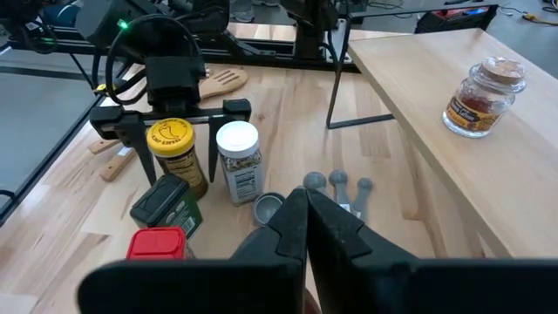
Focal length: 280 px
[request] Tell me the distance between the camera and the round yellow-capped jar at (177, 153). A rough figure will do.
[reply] 11 inches
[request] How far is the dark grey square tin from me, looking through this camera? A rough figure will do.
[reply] 11 inches
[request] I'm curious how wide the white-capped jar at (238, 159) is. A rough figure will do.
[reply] 2 inches
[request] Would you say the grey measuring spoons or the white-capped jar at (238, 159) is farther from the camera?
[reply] the grey measuring spoons
